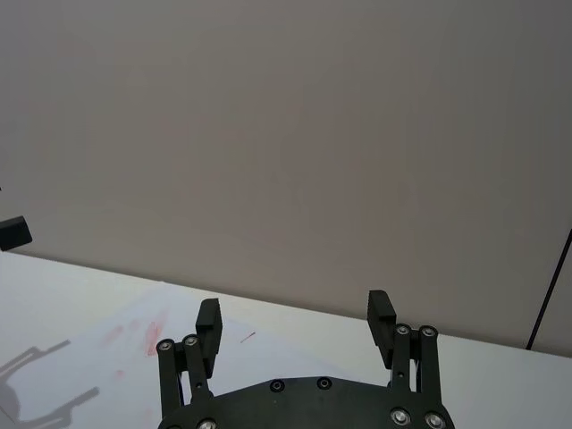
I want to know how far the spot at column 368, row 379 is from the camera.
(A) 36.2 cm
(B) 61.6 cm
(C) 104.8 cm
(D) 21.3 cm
(A) 36.2 cm
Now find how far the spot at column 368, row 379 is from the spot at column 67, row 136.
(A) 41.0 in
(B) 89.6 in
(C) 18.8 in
(C) 18.8 in
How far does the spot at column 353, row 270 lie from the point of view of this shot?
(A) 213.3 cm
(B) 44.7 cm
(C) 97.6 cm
(B) 44.7 cm
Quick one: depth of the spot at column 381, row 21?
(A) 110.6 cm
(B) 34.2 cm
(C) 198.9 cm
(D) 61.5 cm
(B) 34.2 cm
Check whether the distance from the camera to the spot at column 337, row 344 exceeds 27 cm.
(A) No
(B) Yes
(B) Yes
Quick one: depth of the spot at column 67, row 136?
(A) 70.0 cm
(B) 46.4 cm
(B) 46.4 cm
